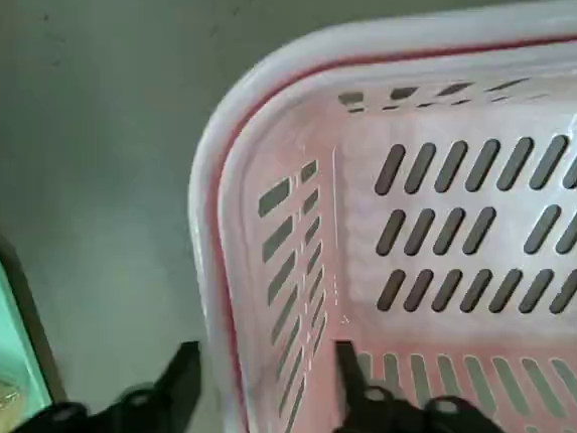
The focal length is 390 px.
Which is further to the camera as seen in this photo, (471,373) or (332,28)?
(471,373)

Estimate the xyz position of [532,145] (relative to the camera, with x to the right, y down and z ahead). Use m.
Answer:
(0.143, -0.042, 0.227)

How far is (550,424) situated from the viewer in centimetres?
19.9

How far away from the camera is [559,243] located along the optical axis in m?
0.238

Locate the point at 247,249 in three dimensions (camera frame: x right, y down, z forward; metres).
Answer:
(-0.012, 0.010, 0.117)

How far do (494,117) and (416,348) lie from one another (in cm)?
15.6

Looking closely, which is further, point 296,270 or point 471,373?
point 471,373

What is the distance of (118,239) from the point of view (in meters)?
0.296

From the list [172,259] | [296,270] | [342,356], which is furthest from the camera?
[172,259]

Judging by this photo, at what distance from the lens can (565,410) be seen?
20.6cm

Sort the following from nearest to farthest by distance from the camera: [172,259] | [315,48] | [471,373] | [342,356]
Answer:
[315,48], [342,356], [471,373], [172,259]

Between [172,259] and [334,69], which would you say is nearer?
[334,69]

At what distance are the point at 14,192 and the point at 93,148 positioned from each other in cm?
8.2

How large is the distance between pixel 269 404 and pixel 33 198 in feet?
0.865

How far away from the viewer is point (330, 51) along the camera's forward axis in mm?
94

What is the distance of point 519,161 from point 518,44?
0.165 meters

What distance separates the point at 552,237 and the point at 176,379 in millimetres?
234

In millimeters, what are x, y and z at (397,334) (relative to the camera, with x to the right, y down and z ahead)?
(76, 83, 271)

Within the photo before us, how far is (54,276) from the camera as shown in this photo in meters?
0.317

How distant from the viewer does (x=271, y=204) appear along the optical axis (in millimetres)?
140

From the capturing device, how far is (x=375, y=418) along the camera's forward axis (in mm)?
94

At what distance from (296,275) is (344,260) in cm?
9.4

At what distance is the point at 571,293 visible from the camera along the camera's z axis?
0.802 ft
